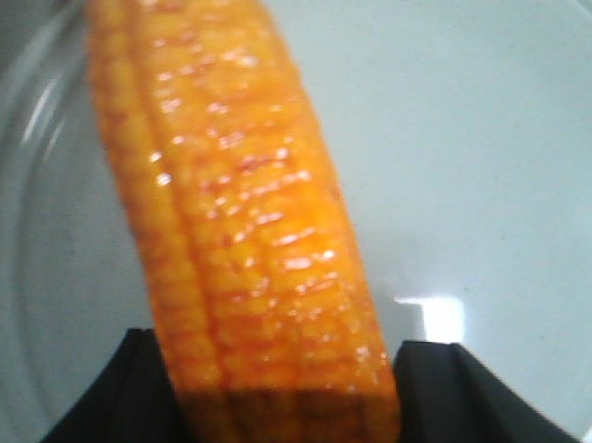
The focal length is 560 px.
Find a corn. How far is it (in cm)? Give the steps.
Location: (269, 335)
Edges: (149, 295), (355, 245)
Size in pixels = √((355 − 149)² + (295 − 245)²) = 212 px
True size ≈ 3.3 cm
Depth = focal length × true size ÷ size in pixels = 560 × 3.3 ÷ 212 = 8.7 cm
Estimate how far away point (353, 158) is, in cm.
12.6
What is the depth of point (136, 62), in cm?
8.4
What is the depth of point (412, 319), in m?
0.134
